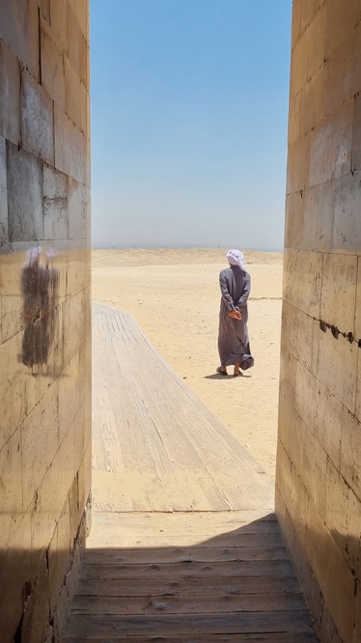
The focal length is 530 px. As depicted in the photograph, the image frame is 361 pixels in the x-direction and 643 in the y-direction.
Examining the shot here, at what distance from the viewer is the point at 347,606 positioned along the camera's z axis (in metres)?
2.41

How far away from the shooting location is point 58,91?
8.64 feet

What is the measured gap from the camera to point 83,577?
3.42 metres

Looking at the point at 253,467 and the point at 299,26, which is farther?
the point at 253,467

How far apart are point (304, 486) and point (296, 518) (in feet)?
1.10

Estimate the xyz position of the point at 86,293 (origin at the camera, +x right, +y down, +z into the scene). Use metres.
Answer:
(-0.66, -0.19, 3.75)

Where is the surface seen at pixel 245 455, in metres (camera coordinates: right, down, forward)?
(0.66, 1.35, 5.42)

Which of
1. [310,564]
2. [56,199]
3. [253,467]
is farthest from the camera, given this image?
[253,467]

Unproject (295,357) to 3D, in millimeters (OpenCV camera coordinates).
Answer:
(770, 241, 3566)

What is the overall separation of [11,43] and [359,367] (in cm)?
185

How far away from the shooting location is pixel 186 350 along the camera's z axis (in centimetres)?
1197

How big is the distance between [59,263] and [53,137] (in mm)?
614

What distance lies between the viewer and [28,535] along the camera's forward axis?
2.10 meters

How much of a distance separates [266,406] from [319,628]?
524 cm

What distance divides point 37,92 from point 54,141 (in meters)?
0.36

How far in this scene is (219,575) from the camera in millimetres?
3496

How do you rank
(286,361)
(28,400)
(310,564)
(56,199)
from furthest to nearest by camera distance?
(286,361), (310,564), (56,199), (28,400)

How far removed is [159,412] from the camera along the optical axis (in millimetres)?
6587

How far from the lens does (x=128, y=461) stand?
518 cm

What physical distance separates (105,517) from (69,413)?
155 centimetres

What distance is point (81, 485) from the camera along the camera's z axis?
3.55m

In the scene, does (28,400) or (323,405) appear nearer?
(28,400)

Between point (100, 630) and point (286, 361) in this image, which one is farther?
point (286, 361)
